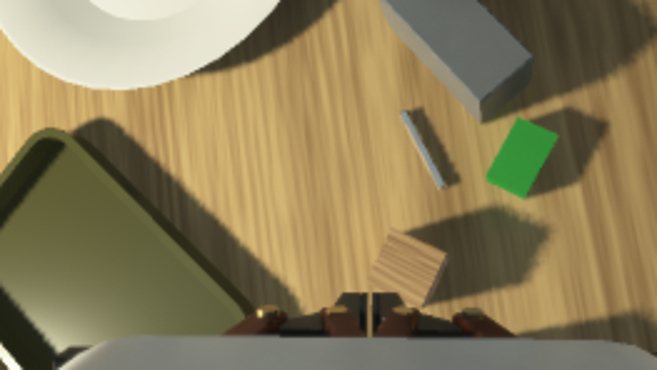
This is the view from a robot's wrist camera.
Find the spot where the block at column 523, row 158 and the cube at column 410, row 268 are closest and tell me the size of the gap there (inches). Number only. 1.7
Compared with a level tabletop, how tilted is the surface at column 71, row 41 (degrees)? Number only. 22
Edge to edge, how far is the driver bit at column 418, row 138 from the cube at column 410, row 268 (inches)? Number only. 1.1
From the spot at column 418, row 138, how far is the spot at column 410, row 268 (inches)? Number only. 2.9
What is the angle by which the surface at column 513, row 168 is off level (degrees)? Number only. 1
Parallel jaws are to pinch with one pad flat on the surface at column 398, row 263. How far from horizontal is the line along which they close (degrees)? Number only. 90
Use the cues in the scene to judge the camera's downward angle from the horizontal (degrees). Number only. 71
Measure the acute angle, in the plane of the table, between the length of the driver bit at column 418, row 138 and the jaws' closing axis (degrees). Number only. 63
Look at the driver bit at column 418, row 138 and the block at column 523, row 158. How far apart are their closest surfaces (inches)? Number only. 0.8
